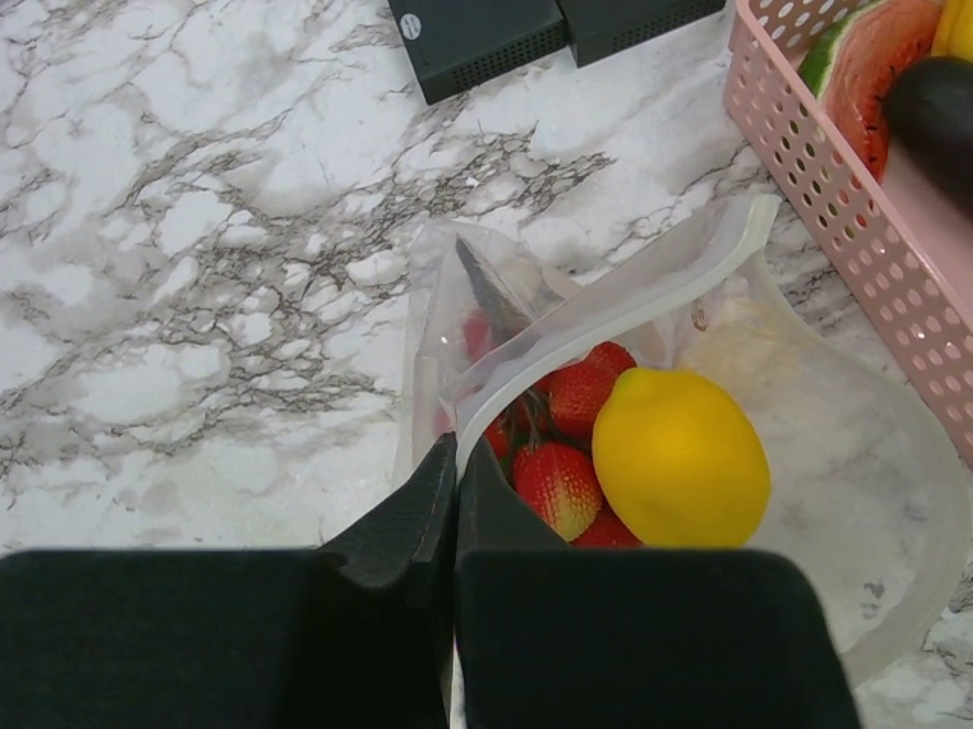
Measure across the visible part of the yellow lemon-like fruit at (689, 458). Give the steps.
True span: about 6.6 cm
Endpoints: (593, 458), (765, 458)
Span in the image = 765 - 593 = 172 px
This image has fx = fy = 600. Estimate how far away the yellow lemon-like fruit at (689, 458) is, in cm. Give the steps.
Depth = focal length * true span / span in the image = 600 * 6.6 / 172 = 23.0 cm
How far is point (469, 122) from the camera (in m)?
0.40
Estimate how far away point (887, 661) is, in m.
0.30
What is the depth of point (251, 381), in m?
0.39
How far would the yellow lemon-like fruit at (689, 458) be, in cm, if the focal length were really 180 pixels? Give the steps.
Depth = focal length * true span / span in the image = 180 * 6.6 / 172 = 6.9 cm
